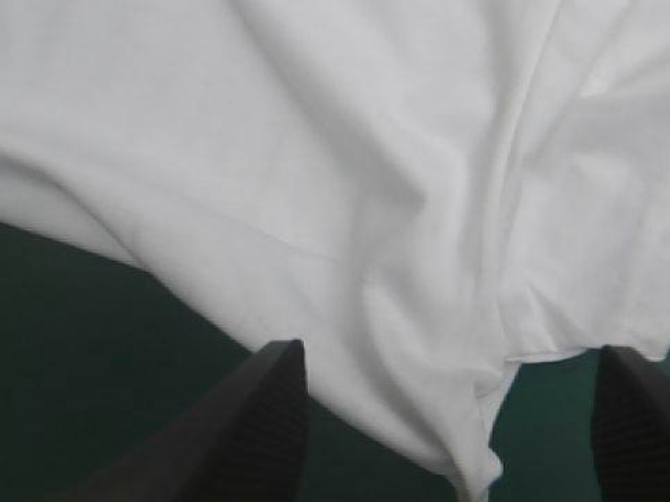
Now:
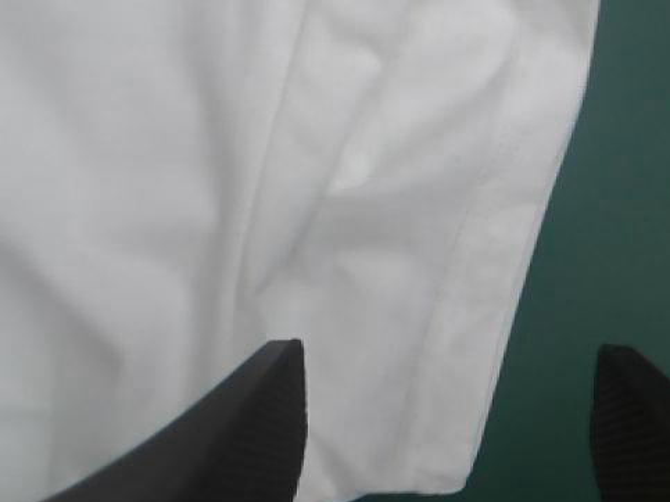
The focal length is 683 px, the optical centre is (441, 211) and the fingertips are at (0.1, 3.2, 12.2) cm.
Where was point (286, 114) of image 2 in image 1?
[556, 33]
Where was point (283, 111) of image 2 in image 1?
[554, 31]
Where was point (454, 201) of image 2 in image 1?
out of view
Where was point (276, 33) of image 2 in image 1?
out of view
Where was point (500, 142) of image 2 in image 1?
out of view
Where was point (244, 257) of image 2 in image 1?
[516, 135]
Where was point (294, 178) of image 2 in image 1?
[557, 81]
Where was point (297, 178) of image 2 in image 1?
[559, 81]
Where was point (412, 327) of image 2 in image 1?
[628, 221]
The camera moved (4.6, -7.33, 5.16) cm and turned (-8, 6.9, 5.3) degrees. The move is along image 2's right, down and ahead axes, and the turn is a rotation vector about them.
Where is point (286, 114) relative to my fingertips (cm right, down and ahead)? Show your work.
In image 1: (556, 33)
Lens distortion: small
Without the rotation = (556, 33) rotated by (8, -6.9, -5.3) degrees = (454, -77)
Shift in y = -77 − 114 = -191 px
Pixels from centre = -77 − 211 = -288 px
Depth = (focal length × move down − pixels from centre × move ahead) ÷ shift = (683 × (-7.33) − (-288) × 5.16) ÷ (-191) = (-5006.39 − (-1486.08)) ÷ (-191) = -3520.31 ÷ (-191) = 18.4 cm
Right of the camera = (x − centre x) × depth ÷ focal length = (286 − 441) × 18.4 ÷ 683 = -4.2 cm
Down from the camera = (y − centre y) × depth ÷ focal length = (114 − 211) × 18.4 ÷ 683 = -2.6 cm
From the fingertips = (right, down, depth) − fingertips = (-4.2, -2.6, 18.4) − (0.1, 3.2, 12.2) = (-4.3, -5.8, 6.2) cm
Would the fingertips close on that exact spot? no
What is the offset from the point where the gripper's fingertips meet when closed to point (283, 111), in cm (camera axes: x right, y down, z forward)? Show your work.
In image 1: (554, 31)
Lens distortion: small
Without the rotation = (554, 31) rotated by (8, -6.9, -5.3) degrees = (452, -79)
Shift in y = -79 − 111 = -190 px
Pixels from centre = -79 − 211 = -290 px
Depth = (focal length × move down − pixels from centre × move ahead) ÷ shift = (683 × (-7.33) − (-290) × 5.16) ÷ (-190) = (-5006.39 − (-1496.4)) ÷ (-190) = -3509.99 ÷ (-190) = 18.5 cm
Right of the camera = (x − centre x) × depth ÷ focal length = (283 − 441) × 18.5 ÷ 683 = -4.3 cm
Down from the camera = (y − centre y) × depth ÷ focal length = (111 − 211) × 18.5 ÷ 683 = -2.7 cm
From the fingertips = (right, down, depth) − fingertips = (-4.3, -2.7, 18.5) − (0.1, 3.2, 12.2) = (-4.4, -5.9, 6.3) cm
Would the fingertips close on that exact spot? no
